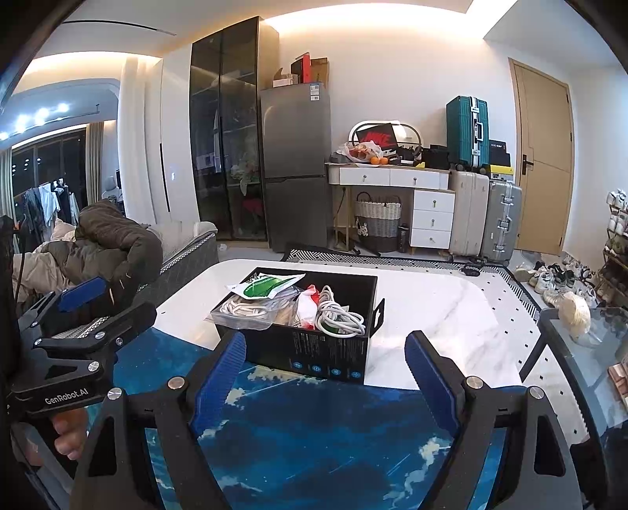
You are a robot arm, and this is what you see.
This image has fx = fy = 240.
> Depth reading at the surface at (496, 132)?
About 1.49 m.
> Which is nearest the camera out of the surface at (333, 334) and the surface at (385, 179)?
The surface at (333, 334).
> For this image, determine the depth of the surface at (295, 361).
About 0.24 m.
